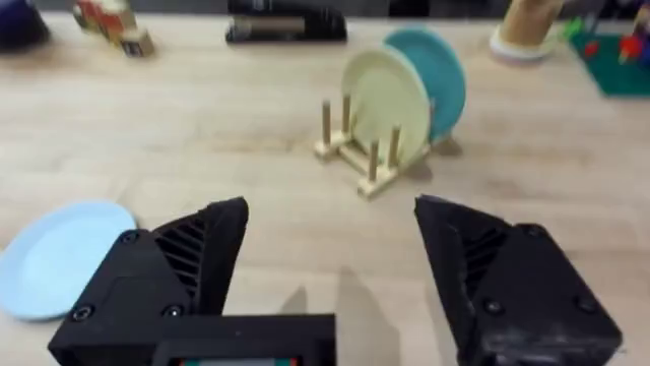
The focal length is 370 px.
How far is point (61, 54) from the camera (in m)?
0.56
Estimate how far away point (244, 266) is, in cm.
31.8
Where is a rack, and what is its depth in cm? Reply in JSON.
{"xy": [349, 142], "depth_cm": 40.1}
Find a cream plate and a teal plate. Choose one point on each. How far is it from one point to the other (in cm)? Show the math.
Cream plate: pixel (386, 102), depth: about 34.3 cm
Teal plate: pixel (438, 78), depth: about 34.6 cm
Difference in the image plane: about 5.4 cm
Depth difference = 34.6 - 34.3 = 0.3 cm
Straight-line distance = sqrt(difference in the image plane^2 + depth difference^2) = sqrt(5.4^2 + 0.3^2) = 5.4 cm
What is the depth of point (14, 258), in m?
0.33
